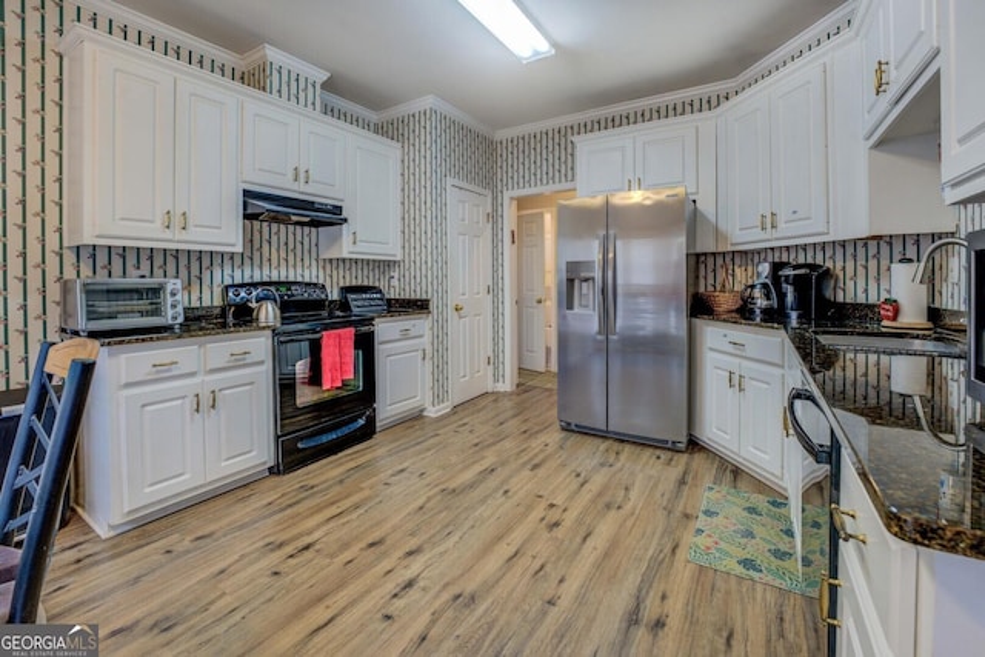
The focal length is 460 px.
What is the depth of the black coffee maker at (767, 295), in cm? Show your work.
Edge pixels: (764, 261), (764, 322)
Real size ~ 38.9 cm
Size in pixels = 322 - 261 = 61 px
Distance from the camera = focal length * real size / size in pixels = 460 * 38.9 / 61 = 293.3 cm
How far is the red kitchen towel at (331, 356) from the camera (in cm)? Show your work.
Edge pixels: (329, 330), (332, 390)
Real size ~ 38.9 cm
Size in pixels = sqrt((332 - 329)**2 + (390 - 330)**2) = 60 px
Distance from the camera = focal length * real size / size in pixels = 460 * 38.9 / 60 = 298.2 cm
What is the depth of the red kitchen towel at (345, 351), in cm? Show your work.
Edge pixels: (346, 327), (346, 381)
Real size ~ 35.9 cm
Size in pixels = 381 - 327 = 54 px
Distance from the camera = focal length * real size / size in pixels = 460 * 35.9 / 54 = 305.8 cm
